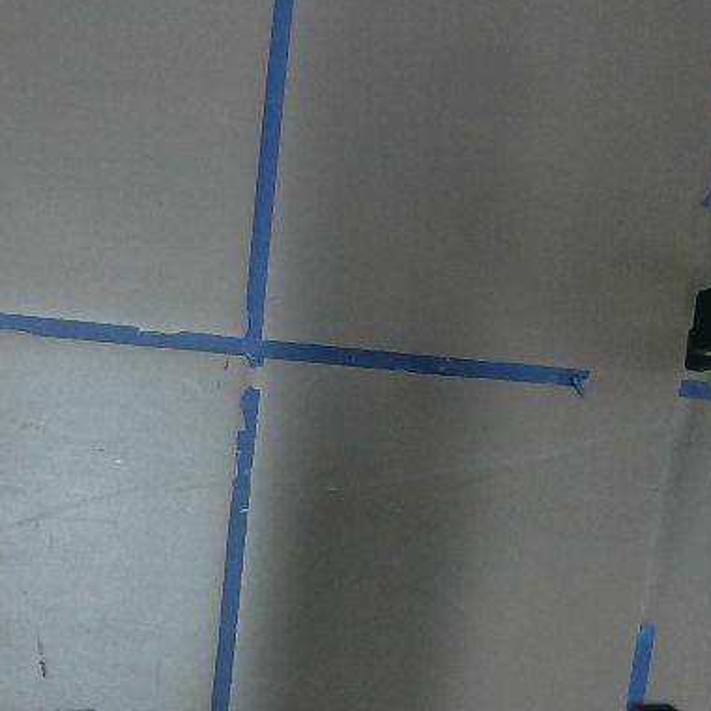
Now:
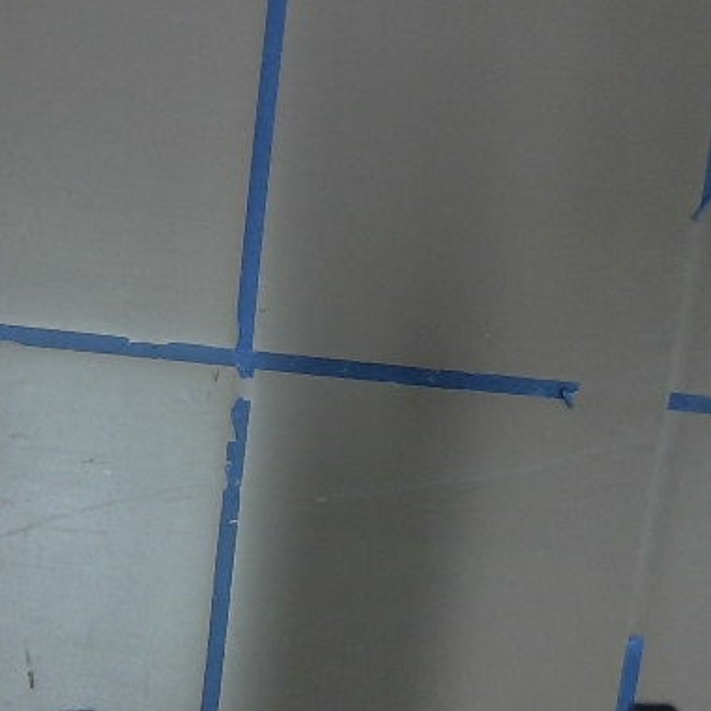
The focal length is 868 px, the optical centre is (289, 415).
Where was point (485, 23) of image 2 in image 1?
[494, 9]
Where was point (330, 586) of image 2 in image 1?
[340, 575]
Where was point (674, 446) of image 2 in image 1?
[686, 433]
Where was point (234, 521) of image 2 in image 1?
[245, 509]
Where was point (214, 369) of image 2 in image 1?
[223, 358]
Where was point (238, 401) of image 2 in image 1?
[248, 390]
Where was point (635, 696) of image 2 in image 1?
[646, 685]
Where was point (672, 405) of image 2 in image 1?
[683, 391]
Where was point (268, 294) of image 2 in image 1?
[277, 283]
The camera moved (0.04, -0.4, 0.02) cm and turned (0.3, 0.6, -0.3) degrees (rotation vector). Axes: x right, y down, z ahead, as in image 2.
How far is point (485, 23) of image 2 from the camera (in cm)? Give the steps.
Same point in image 1: (494, 9)
Lens distortion: small
With the camera's turn undone = (494, 9) rotated by (-0.3, -0.6, 0.3) degrees = (486, 17)
Disparity in y = 17 - 23 = -6 px, too small to triangulate
Depth by eye ≈ 45.2 cm
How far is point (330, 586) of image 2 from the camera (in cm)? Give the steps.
Same point in image 1: (340, 575)
Lens distortion: small
With the camera's turn undone = (340, 575) rotated by (-0.3, -0.6, 0.3) degrees = (330, 580)
Disparity in y = 580 - 586 = -6 px, too small to triangulate
Depth by eye ≈ 48.9 cm
